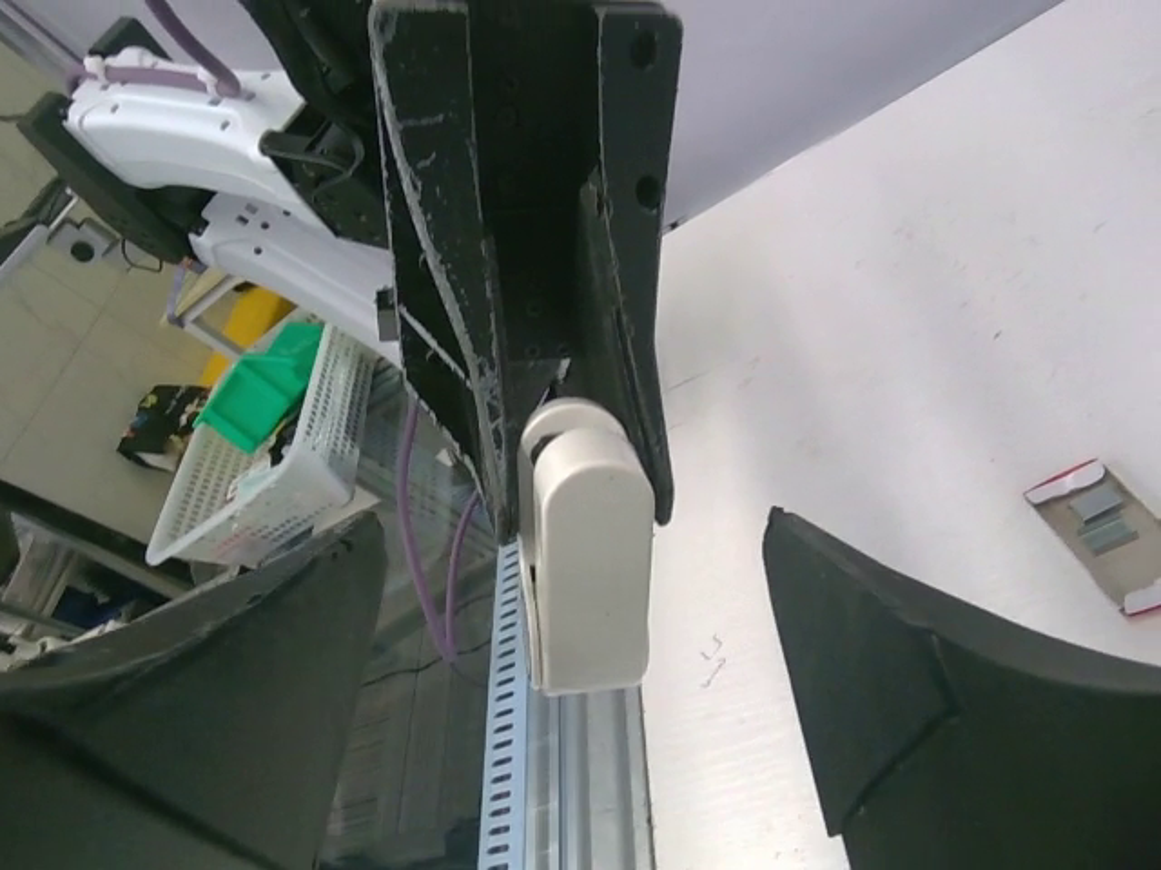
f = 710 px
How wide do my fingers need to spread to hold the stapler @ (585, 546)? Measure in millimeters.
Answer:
28 mm
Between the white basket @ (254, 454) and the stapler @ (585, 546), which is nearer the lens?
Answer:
the stapler
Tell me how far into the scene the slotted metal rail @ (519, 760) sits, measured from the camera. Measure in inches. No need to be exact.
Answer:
19 in
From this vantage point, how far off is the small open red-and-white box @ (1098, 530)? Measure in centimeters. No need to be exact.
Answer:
34 cm
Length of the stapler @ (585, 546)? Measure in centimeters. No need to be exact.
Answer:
6 cm
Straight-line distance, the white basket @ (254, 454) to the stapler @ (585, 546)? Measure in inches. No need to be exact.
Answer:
34 in
